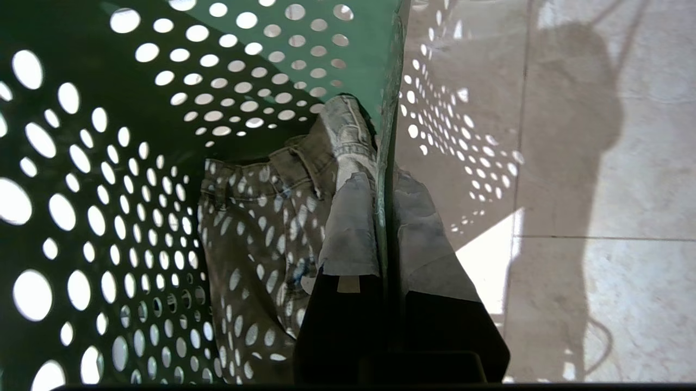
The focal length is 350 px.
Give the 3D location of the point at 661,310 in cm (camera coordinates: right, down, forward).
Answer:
(48.9, 18.1, 53.3)

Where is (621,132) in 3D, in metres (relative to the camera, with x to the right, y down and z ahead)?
(0.376, -0.086, 0.470)

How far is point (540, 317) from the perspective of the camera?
54.1 centimetres

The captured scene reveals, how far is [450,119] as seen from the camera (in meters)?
0.475

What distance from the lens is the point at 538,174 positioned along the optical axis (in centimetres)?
49.5

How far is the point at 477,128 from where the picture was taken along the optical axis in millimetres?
477

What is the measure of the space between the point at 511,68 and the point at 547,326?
15.53 inches

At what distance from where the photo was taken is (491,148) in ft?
1.585

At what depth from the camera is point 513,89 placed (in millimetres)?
462

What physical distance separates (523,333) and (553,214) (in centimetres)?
19.0

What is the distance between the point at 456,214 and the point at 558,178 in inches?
6.13

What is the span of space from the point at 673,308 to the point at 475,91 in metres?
0.466

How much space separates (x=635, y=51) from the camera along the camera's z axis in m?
0.438

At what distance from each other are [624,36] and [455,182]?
0.277 metres

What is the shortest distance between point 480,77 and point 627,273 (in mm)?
382

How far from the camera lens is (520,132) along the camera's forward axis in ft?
1.566

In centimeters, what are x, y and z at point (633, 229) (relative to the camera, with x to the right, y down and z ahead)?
(42.4, 5.2, 50.8)

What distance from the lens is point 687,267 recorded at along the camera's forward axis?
0.509 meters
